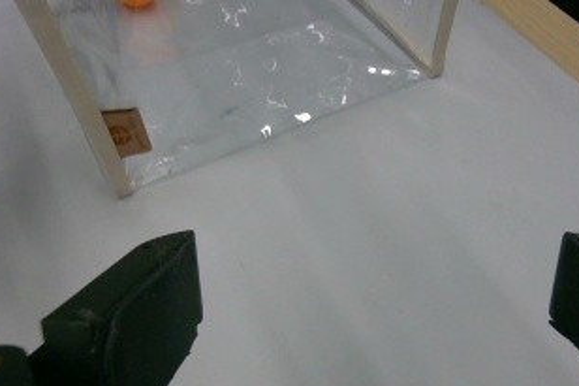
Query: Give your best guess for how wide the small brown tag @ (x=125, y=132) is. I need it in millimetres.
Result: 18 millimetres
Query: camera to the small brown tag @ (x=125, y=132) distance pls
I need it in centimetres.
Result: 21.9 centimetres
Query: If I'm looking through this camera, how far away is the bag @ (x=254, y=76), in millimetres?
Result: 310 millimetres
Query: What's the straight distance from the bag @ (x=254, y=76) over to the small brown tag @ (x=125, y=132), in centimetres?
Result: 12.2 centimetres
